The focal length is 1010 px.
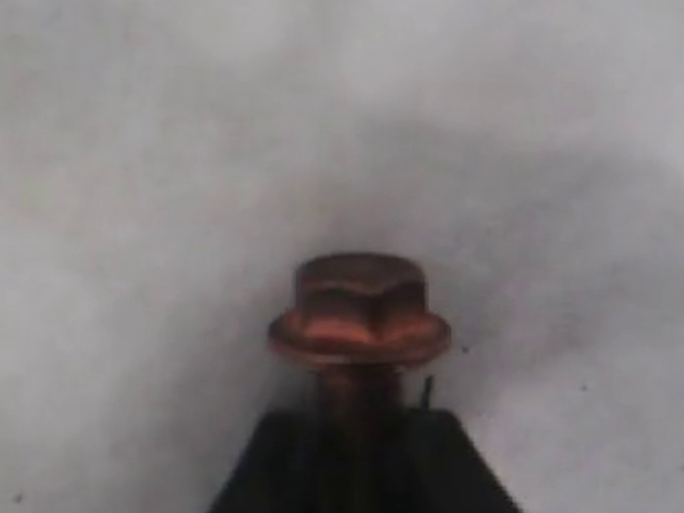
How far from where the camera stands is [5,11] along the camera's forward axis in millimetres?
110

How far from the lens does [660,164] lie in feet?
0.441

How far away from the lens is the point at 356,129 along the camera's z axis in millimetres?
122

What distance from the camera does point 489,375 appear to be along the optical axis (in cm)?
13.3

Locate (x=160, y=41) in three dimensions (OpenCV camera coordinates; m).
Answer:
(-0.021, -0.025, 0.114)

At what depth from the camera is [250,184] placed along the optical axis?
0.394ft

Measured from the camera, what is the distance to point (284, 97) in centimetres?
11.9

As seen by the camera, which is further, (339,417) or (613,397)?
(613,397)

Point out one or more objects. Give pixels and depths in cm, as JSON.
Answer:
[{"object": "copper bolt", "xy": [358, 334], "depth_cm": 10.8}, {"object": "white cloth", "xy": [3, 62], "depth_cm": 11.0}]

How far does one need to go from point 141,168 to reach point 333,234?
2.4 centimetres

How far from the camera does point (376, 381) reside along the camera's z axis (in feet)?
0.362

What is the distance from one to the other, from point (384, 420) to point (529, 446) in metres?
0.034

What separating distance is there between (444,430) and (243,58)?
48 mm

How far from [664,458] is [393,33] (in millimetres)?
70

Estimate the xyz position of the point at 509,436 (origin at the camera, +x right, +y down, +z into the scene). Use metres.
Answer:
(0.022, 0.024, 0.135)

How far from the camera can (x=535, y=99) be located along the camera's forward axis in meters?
0.128
